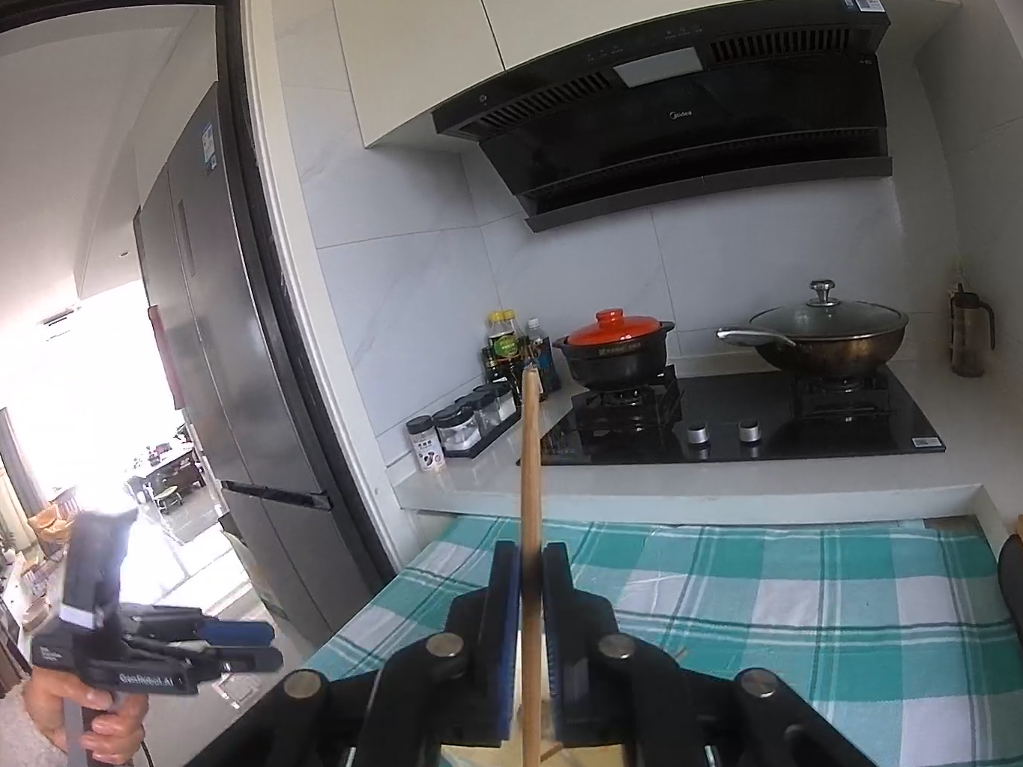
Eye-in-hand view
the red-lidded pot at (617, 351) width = 21 centimetres
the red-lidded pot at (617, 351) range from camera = 83 centimetres
